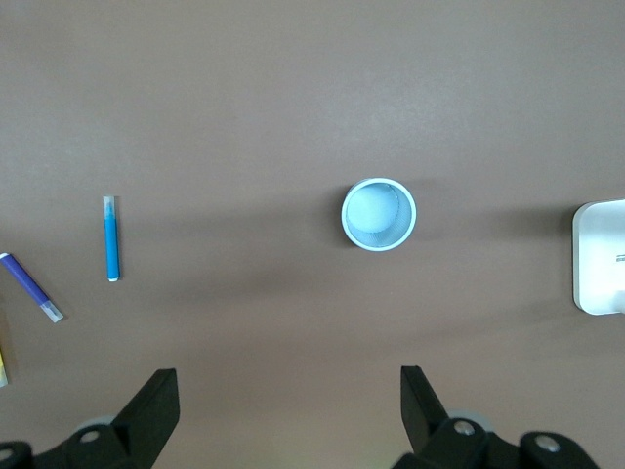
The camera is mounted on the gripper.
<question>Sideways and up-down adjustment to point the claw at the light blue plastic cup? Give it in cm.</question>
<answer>About 10.7 cm right and 4.6 cm up.</answer>
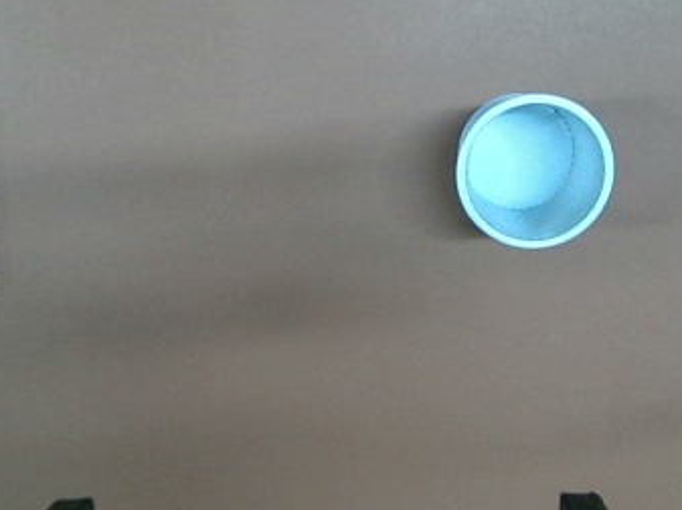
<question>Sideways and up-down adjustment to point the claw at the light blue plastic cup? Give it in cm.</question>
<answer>About 12.0 cm right and 6.0 cm up.</answer>
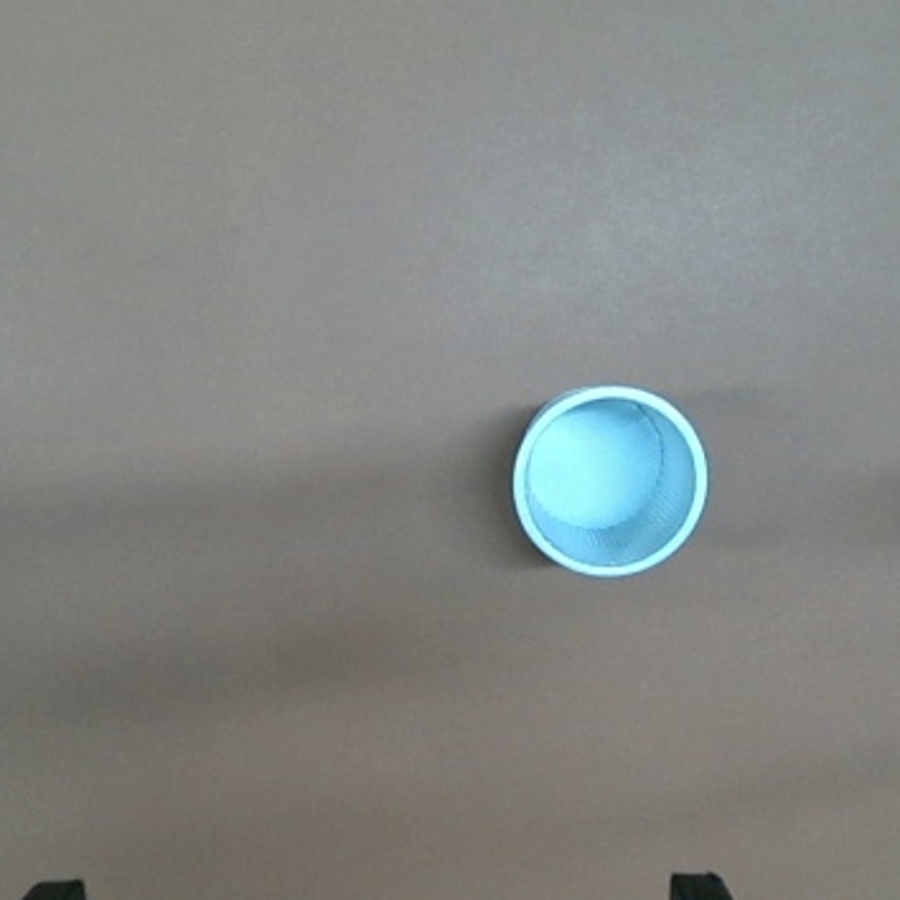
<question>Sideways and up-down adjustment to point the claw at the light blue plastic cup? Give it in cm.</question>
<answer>About 10.7 cm right and 4.9 cm up.</answer>
